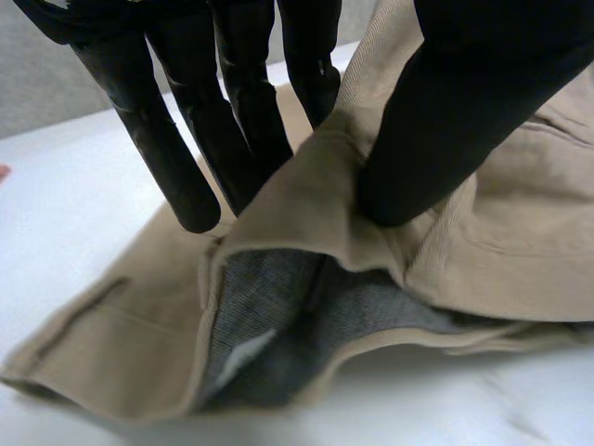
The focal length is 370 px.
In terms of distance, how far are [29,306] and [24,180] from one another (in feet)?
0.721

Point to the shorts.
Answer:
[306,186]

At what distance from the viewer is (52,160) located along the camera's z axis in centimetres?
39.4

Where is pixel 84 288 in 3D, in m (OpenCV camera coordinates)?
(-0.116, 0.034, 0.197)

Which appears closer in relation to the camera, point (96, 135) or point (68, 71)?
point (96, 135)

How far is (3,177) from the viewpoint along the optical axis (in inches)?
14.29

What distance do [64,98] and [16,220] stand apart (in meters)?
0.378

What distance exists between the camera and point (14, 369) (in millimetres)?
157

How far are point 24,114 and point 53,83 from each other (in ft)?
0.209

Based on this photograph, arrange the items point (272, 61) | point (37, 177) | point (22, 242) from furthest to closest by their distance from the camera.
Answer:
1. point (272, 61)
2. point (37, 177)
3. point (22, 242)

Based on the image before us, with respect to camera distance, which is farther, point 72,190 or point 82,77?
point 82,77

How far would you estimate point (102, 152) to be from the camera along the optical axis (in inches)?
15.41

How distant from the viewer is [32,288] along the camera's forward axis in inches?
8.00

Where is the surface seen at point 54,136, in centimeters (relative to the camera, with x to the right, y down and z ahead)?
(-33.5, -12.4, 49.6)

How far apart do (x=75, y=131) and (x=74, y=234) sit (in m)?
0.330

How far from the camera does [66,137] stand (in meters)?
0.479

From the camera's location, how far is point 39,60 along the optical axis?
530 millimetres

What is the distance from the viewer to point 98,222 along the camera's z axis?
0.847ft
